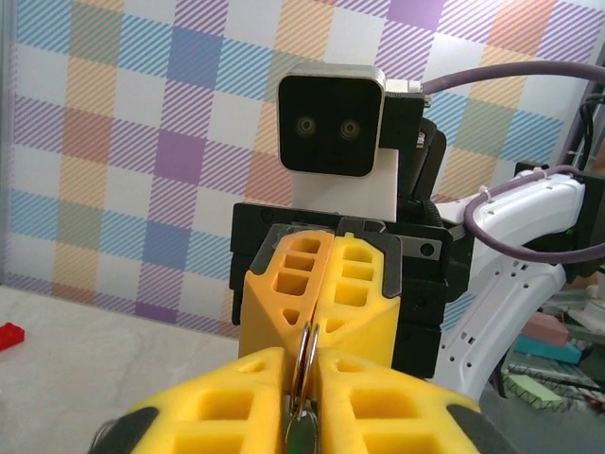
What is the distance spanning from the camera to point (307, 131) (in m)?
0.156

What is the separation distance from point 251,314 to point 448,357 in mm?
380

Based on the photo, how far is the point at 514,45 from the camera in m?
0.624

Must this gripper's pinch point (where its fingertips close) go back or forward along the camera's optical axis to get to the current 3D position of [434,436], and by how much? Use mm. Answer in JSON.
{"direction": "back", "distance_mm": 37}

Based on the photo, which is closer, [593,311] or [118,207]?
[118,207]

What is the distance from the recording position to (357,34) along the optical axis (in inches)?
24.70

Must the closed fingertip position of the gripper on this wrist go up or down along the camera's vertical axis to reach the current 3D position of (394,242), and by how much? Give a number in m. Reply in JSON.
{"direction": "up", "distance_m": 0.030}

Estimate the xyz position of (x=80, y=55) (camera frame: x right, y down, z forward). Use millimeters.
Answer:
(-383, -306, 651)

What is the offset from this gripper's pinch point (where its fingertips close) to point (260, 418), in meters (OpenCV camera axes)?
(-0.007, -0.004, -0.032)

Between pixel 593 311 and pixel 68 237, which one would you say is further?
pixel 593 311

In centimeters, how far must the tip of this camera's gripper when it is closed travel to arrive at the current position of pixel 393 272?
4.9

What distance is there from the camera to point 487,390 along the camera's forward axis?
0.702 metres

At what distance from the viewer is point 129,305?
0.764m

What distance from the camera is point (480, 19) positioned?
0.615 m

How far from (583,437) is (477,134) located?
55.5 cm

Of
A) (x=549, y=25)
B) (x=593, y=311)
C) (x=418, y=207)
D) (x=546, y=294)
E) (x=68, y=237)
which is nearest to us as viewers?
(x=418, y=207)

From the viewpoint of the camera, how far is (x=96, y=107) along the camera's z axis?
67.3 cm

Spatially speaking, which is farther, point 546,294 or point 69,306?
point 69,306

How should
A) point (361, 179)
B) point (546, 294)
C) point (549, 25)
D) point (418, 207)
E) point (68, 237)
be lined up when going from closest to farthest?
point (361, 179), point (418, 207), point (546, 294), point (549, 25), point (68, 237)

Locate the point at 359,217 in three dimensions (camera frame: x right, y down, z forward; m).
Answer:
(0.029, -0.005, 0.172)

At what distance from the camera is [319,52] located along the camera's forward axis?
63.7 centimetres

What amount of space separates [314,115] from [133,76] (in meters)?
0.629

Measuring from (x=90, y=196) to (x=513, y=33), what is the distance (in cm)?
81.6

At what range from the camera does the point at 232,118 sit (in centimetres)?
67.2

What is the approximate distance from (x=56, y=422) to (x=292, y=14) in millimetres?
679

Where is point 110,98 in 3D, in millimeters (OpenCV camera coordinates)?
(-340, -235, 669)

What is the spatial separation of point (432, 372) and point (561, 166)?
344 millimetres
